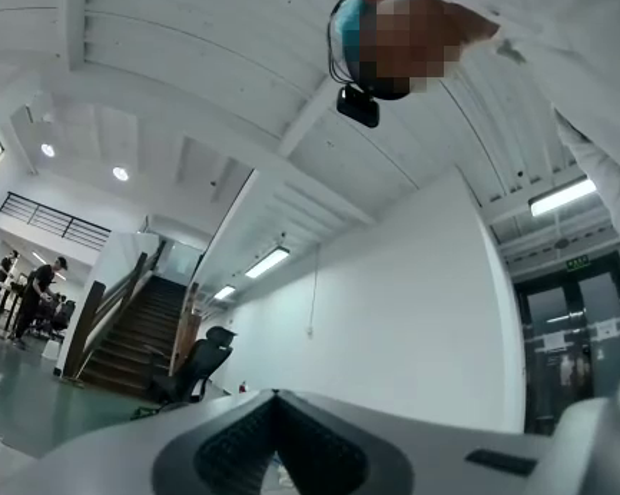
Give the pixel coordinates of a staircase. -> <129, 334>
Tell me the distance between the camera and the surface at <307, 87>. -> About 147 centimetres.
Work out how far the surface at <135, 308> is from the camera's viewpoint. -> 327 centimetres from the camera.
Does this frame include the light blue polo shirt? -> No
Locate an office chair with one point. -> <196, 364>
